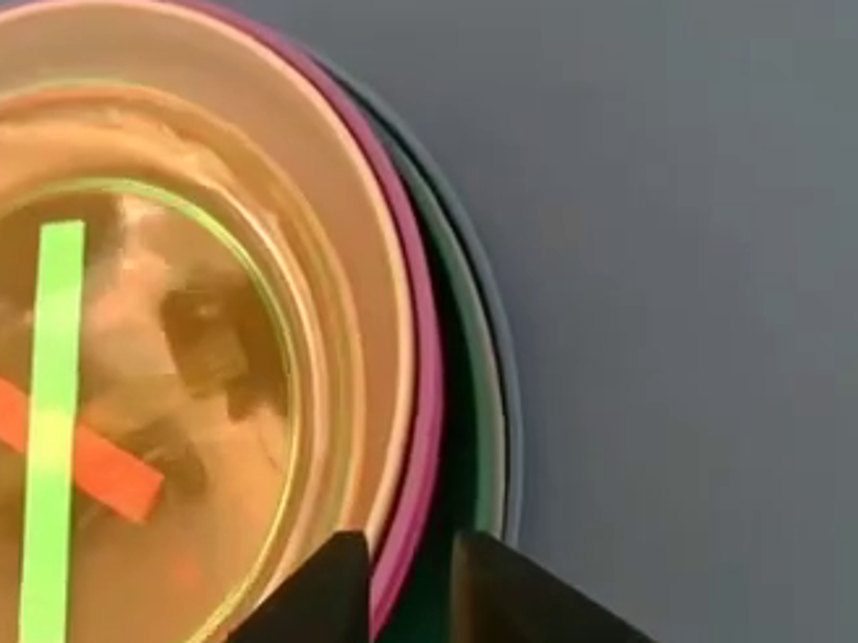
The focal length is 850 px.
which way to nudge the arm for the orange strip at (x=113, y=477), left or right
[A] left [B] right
A
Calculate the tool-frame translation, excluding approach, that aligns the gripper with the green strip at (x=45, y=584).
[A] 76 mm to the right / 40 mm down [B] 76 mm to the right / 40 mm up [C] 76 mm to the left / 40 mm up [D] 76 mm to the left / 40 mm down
D
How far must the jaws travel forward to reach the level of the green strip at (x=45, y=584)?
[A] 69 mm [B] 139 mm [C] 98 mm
A
